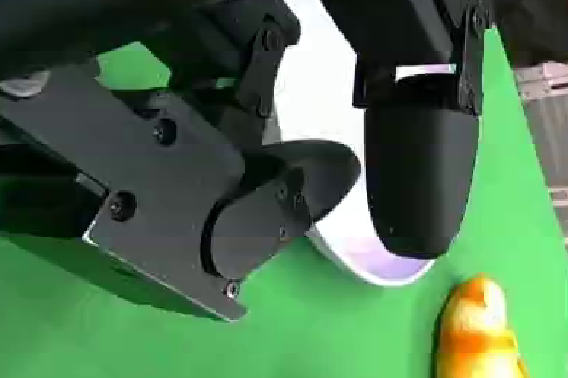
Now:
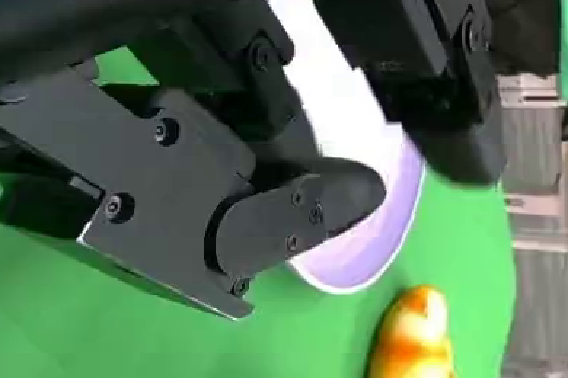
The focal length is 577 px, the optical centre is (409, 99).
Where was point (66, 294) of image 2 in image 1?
[115, 301]
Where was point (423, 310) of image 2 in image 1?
[481, 299]
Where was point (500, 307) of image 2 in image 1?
[560, 297]
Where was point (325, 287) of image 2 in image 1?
[379, 280]
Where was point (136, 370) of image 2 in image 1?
[196, 376]
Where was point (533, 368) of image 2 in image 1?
out of view
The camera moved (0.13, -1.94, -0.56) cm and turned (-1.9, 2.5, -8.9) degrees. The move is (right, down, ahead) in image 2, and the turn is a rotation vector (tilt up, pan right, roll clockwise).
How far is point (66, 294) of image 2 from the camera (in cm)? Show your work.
Same point in image 1: (115, 301)
Lens distortion: too large to triangulate
Estimated depth ≈ 17.2 cm
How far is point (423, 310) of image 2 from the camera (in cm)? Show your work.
Same point in image 1: (481, 299)
Lens distortion: small
Without the rotation = (481, 299) rotated by (1.9, -2.5, 8.9) degrees = (425, 284)
Parallax in y = 284 − 310 = -26 px
Pixels from centre = 284 − 99 = 185 px
Depth = (focal length × move down − pixels from centre × move ahead) ÷ parallax = (577 × (-1.94) − 185 × (-0.56)) ÷ (-26) = (-1119.38 − (-103.6)) ÷ (-26) = -1015.78 ÷ (-26) = 39.1 cm
